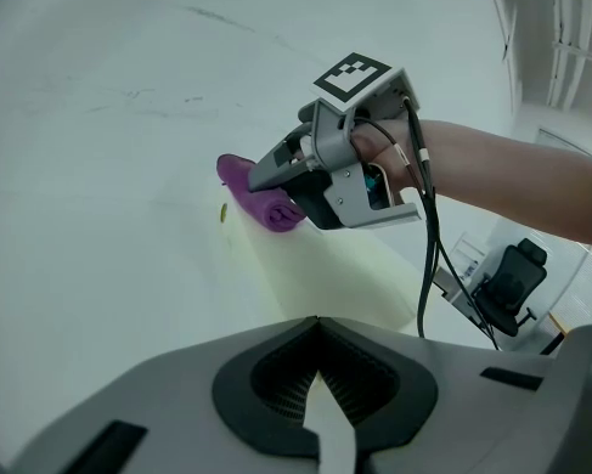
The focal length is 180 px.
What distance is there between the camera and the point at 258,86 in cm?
25.1

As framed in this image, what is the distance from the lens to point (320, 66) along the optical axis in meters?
0.261

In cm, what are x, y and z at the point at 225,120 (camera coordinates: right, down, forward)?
(-11.8, -18.7, 26.3)

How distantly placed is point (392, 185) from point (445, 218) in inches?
50.82

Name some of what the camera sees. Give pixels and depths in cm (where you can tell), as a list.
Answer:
- sheet (317, 277)
- cloth (254, 197): 20.7 cm

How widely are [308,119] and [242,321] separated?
7.91 inches

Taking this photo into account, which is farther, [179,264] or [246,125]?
[246,125]

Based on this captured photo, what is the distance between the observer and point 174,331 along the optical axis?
0.456 ft

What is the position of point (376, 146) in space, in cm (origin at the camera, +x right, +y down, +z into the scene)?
(6.5, -7.5, 13.2)

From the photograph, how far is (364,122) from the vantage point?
13.1cm

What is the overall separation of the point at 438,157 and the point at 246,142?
290 millimetres

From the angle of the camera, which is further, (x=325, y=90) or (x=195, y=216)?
(x=195, y=216)

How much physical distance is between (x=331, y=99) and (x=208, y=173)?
0.820ft

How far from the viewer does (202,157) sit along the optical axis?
10.99 inches

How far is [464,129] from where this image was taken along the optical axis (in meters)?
0.105

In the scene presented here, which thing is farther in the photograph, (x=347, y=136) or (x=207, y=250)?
(x=207, y=250)

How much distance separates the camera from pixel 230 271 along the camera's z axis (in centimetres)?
22.2

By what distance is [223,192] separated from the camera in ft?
0.988
